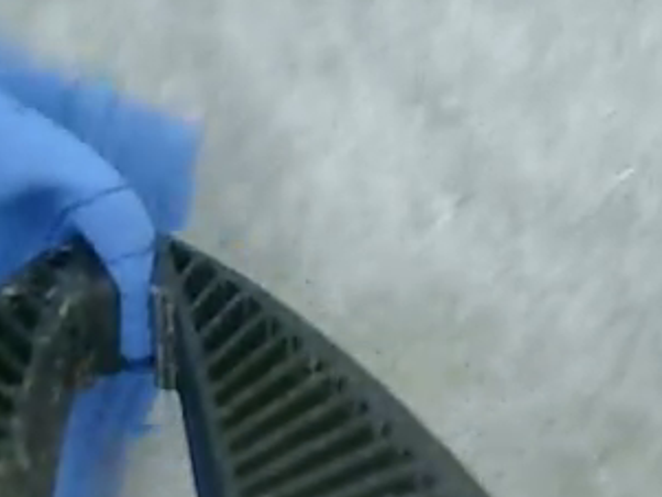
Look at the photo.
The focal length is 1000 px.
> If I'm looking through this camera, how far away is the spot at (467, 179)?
~21 cm
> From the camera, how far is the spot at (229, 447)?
~10 cm
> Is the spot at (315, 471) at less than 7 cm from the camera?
nope
